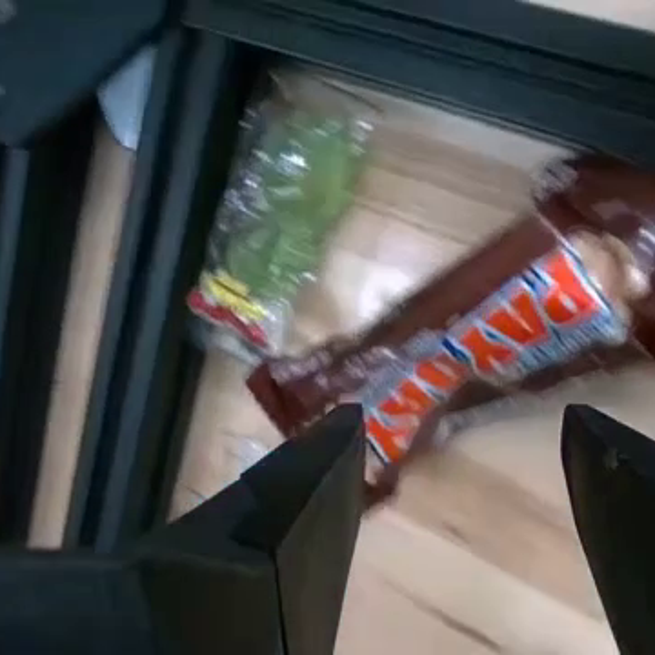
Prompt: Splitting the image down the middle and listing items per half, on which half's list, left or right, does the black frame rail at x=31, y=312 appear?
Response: left

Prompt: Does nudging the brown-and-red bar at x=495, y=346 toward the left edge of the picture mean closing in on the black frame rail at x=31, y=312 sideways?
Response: yes

